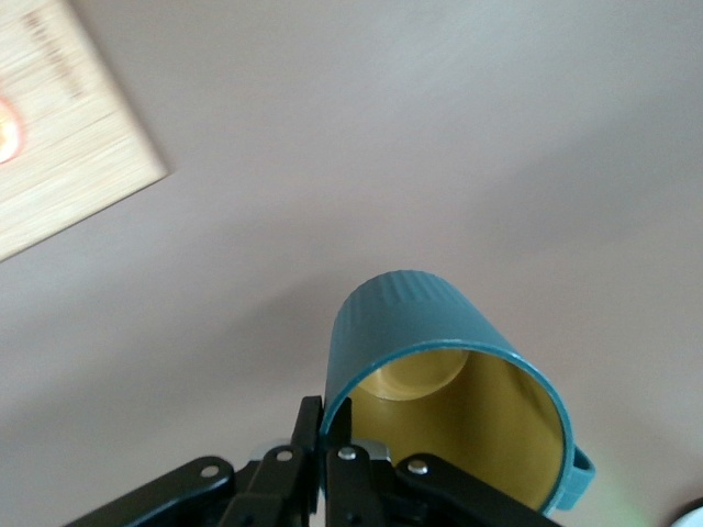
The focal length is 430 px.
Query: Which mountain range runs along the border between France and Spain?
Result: The Pyrenees run along the border between France and Spain.
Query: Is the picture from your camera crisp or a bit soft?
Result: It is a bit soft, with slightly blurry edges on the wooden board.
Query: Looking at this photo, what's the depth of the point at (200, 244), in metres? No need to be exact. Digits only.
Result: 0.41
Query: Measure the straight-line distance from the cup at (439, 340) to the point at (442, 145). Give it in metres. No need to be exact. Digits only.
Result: 0.31
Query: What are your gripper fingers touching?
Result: A blue mug's rim
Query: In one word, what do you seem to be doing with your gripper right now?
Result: Grasping
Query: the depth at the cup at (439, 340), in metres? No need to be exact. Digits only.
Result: 0.12
